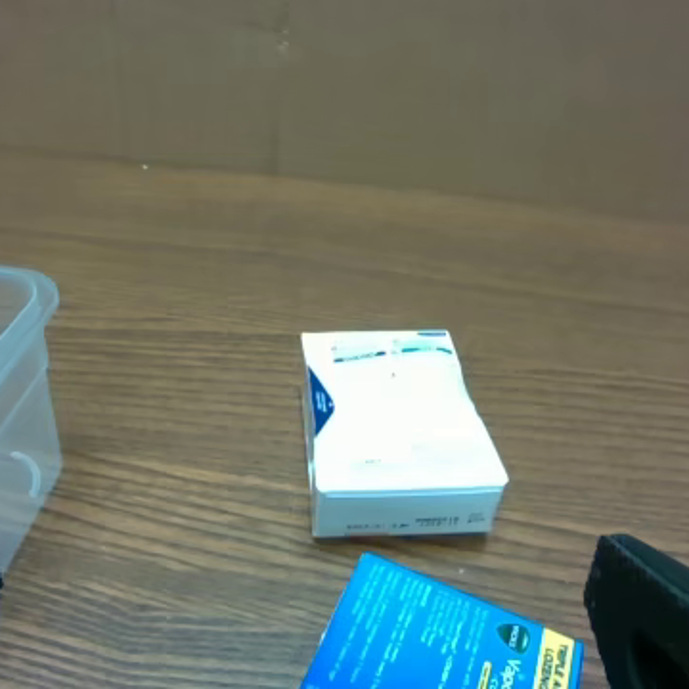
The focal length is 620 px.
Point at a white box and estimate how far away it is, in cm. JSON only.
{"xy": [406, 467], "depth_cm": 25.9}
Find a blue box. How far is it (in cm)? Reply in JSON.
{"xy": [414, 634], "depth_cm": 21.1}
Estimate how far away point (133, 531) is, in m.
0.272
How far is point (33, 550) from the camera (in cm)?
26.4
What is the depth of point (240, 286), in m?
0.438
